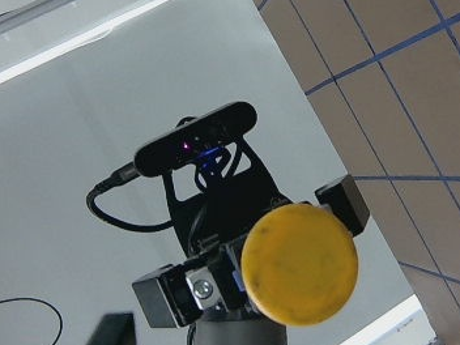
How much do the fingers need to go left or right to get in line with the cap? Answer: Left: 0.1 in
remaining end effector advance to the cap? Answer: About 1.5 in
